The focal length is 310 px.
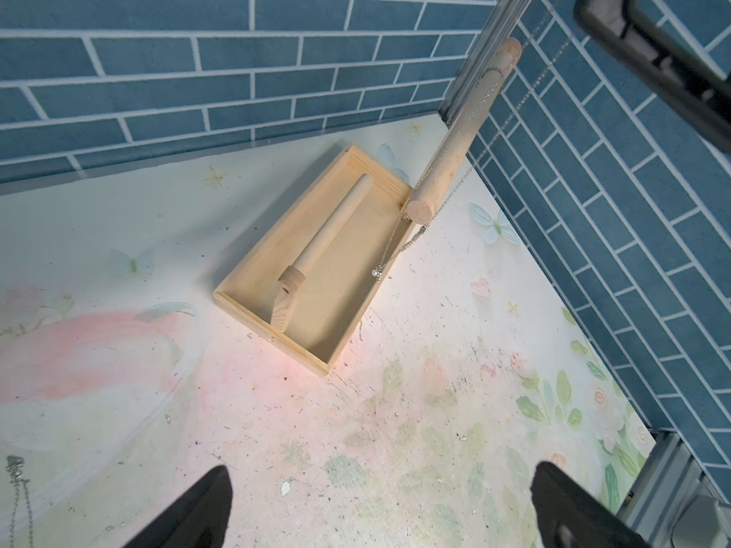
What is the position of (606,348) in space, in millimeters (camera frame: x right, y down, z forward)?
(470, 136, 563)

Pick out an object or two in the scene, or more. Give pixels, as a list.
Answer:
- necklace (403, 247)

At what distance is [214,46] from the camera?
1.203ft

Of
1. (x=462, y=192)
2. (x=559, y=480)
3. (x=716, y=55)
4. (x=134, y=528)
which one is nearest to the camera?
(x=559, y=480)

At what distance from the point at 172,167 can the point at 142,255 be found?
121mm

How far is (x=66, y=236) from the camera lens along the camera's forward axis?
13.89 inches

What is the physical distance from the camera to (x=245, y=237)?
16.29 inches

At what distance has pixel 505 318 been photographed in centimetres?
49.7

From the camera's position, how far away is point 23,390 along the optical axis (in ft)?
0.954

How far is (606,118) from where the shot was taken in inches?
17.98

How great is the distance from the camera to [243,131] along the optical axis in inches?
18.76

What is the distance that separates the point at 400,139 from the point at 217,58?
31.0 cm

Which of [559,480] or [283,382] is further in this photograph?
[283,382]

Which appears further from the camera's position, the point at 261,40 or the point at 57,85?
the point at 261,40

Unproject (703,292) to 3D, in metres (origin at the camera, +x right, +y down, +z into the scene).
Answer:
(0.495, 0.024, 0.420)

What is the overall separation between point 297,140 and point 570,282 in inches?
22.00

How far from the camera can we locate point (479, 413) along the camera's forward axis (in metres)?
0.416

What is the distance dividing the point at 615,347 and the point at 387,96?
608mm
